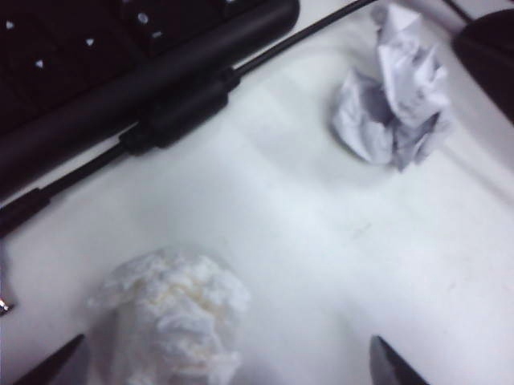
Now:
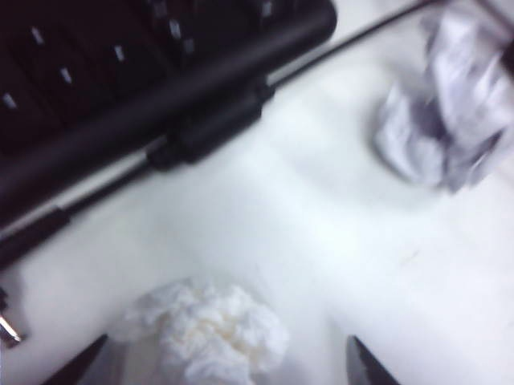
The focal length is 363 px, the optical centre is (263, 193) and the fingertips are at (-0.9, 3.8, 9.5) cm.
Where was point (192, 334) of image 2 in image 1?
[164, 297]
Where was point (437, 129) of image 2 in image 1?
[387, 113]
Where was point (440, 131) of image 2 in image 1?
[390, 115]
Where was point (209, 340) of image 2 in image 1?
[179, 301]
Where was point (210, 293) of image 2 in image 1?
[180, 261]
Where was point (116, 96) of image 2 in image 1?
[89, 84]
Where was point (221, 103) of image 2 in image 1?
[189, 89]
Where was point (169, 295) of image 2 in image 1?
[143, 264]
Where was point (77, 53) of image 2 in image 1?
[50, 43]
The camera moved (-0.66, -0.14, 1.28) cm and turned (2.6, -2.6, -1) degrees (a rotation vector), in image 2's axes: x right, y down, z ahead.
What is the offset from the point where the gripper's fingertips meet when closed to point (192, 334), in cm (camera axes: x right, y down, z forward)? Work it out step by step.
In image 1: (164, 297)
Lens distortion: small
Without the rotation = (164, 297) rotated by (-2.6, 2.6, 1) degrees = (178, 312)
Shift in y = 312 - 334 = -22 px
Pixels from centre = 312 - 193 = 119 px
Depth = (focal length · move down - pixels from centre · move ahead) / shift = (363 · (-0.14) - 119 · 1.28) / (-22) = (-50.82 - 152.32) / (-22) = -203.14 / (-22) = 9.2 cm
Right of the camera = (x - centre x) · depth / focal length = (192 - 263) · 9.2 / 363 = -1.8 cm
Down from the camera = (y - centre y) · depth / focal length = (334 - 193) · 9.2 / 363 = 3.6 cm
Offset = (right, down, depth) - fingertips = (-1.8, 3.6, 9.2) - (-0.9, 3.8, 9.5) = (-0.9, -0.2, -0.3) cm
Is that point where the fingertips would close? yes
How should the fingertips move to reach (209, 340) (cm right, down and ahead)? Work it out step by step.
In image 1: (179, 301)
Lens distortion: small
Without the rotation = (179, 301) rotated by (-2.6, 2.6, 1) degrees = (193, 317)
Shift in y = 317 - 340 = -23 px
Pixels from centre = 317 - 193 = 124 px
Depth = (focal length · move down - pixels from centre · move ahead) / shift = (363 · (-0.14) - 124 · 1.28) / (-23) = (-50.82 - 158.72) / (-23) = -209.54 / (-23) = 9.1 cm
Right of the camera = (x - centre x) · depth / focal length = (209 - 263) · 9.1 / 363 = -1.4 cm
Down from the camera = (y - centre y) · depth / focal length = (340 - 193) · 9.1 / 363 = 3.7 cm
Offset = (right, down, depth) - fingertips = (-1.4, 3.7, 9.1) - (-0.9, 3.8, 9.5) = (-0.5, -0.1, -0.4) cm
Is that point where the fingertips would close? yes
